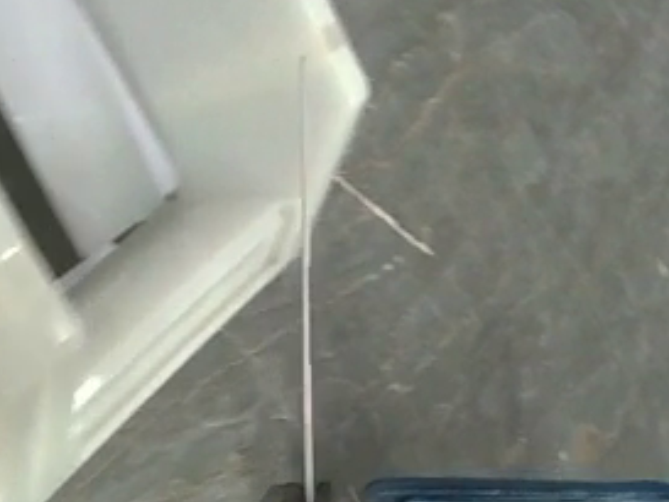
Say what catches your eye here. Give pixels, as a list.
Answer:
- thin credit card (307,277)

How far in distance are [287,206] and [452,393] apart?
5.83 inches

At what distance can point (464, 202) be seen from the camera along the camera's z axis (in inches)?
17.24

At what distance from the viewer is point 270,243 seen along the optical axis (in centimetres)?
30.0

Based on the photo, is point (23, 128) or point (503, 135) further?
point (503, 135)

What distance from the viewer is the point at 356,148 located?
0.39 meters

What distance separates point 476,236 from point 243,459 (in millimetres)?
159

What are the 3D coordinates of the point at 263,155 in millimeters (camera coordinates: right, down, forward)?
(-20, -25, 295)

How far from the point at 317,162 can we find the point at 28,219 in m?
0.08

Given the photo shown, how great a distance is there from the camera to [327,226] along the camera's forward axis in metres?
0.38

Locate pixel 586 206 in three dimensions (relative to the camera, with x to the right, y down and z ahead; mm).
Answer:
(120, -20, 513)

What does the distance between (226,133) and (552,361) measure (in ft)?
0.76

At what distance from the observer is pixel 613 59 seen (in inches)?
21.71

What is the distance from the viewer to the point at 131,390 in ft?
0.84

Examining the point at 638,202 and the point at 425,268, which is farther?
the point at 638,202

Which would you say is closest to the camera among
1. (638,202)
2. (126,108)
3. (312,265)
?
(126,108)

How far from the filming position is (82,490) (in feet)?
0.94

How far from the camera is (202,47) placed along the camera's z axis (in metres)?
0.29
